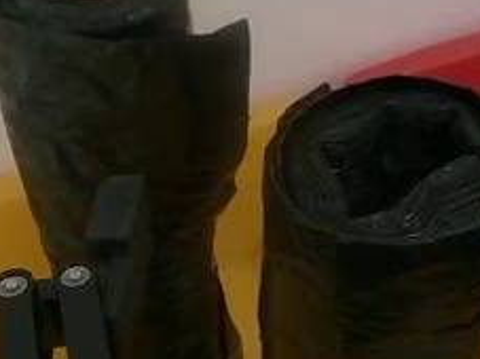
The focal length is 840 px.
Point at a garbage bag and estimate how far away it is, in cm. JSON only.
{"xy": [113, 89], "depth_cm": 18.2}
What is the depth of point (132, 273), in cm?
15.9
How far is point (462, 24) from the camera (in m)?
0.373
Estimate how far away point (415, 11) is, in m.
0.351
